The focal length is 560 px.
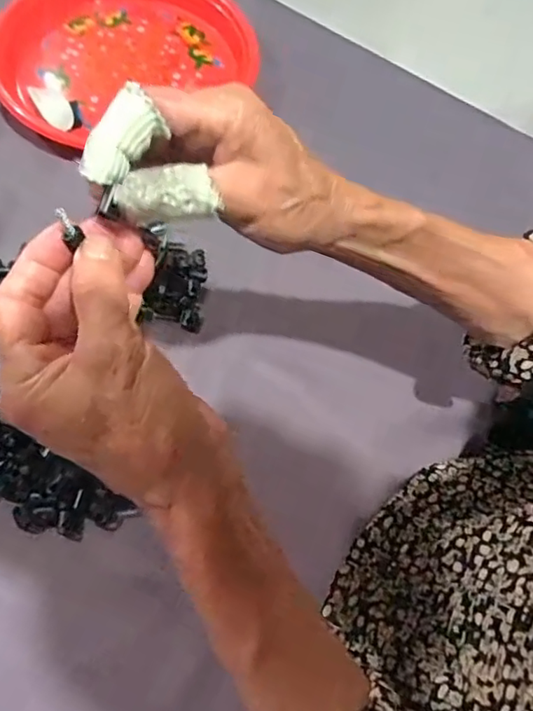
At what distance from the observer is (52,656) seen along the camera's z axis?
32.9cm

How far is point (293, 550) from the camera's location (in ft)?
1.259

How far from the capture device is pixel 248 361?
1.421ft

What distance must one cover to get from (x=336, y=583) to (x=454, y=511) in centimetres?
9.5

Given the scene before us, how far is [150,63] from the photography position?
21.34 inches

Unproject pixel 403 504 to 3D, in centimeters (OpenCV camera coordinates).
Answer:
(9.3, 10.1, 38.5)

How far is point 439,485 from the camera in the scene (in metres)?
0.391

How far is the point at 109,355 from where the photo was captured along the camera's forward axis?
19.9 cm

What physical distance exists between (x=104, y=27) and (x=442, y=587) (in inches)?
22.77

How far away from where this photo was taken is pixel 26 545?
35.8 centimetres

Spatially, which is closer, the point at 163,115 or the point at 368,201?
the point at 163,115

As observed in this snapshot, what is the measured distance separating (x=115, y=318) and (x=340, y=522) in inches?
9.98

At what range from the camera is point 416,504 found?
0.385m

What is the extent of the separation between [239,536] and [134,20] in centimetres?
54.3

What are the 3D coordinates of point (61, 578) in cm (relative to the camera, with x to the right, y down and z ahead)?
(-13.1, 14.3, 35.4)

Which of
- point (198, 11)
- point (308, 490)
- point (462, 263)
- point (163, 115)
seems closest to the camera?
point (163, 115)

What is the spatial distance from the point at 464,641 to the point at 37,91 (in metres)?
0.530

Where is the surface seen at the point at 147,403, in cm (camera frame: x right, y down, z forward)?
(-4.3, 1.7, 20.0)

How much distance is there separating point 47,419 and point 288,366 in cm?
25.6

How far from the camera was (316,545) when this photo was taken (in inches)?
15.19

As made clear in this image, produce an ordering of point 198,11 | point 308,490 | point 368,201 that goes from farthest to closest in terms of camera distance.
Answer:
point 198,11
point 308,490
point 368,201

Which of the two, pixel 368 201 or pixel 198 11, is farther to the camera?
pixel 198 11
